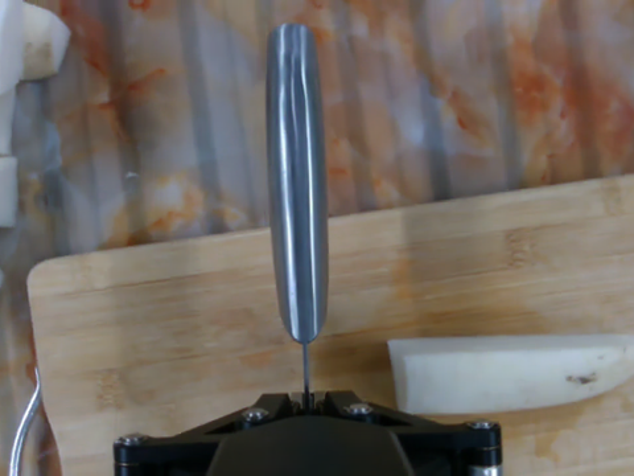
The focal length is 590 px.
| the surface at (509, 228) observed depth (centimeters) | 30 |
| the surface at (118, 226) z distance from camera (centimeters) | 31 |
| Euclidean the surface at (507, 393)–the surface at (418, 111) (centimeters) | 15 |
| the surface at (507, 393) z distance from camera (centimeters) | 27 |
